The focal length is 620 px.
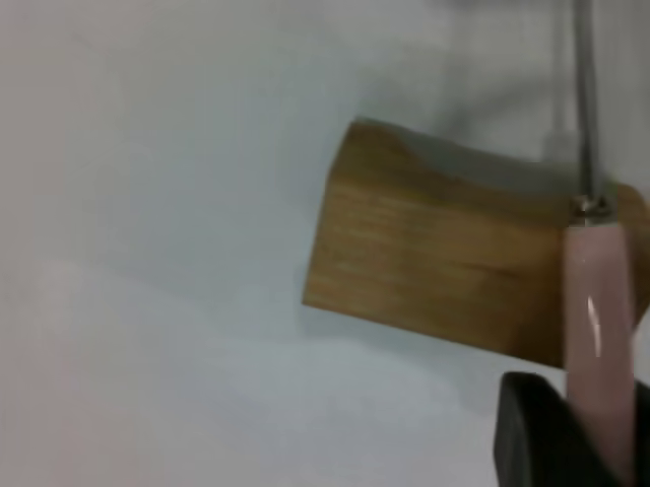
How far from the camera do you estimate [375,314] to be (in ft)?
0.43

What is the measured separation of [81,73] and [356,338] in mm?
92

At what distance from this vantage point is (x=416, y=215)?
120 millimetres

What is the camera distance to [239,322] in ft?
0.53

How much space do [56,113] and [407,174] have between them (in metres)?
0.09

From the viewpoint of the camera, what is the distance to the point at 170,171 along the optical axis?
0.494 feet

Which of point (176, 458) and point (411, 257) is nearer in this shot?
point (411, 257)

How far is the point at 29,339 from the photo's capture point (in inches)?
6.86

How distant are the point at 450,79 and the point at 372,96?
1.7 cm

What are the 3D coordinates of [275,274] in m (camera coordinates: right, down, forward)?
(-0.011, 0.007, 0.156)

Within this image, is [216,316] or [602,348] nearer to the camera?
[602,348]

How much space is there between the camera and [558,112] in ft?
0.44

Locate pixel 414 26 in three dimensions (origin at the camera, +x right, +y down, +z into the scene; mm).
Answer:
(20, -47, 131)

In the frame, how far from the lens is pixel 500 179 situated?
0.461 feet

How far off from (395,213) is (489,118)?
1.35 inches

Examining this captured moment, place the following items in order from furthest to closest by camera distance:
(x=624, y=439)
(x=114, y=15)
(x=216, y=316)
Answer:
1. (x=216, y=316)
2. (x=114, y=15)
3. (x=624, y=439)

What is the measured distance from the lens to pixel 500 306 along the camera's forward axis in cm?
12.3

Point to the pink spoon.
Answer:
(598, 346)
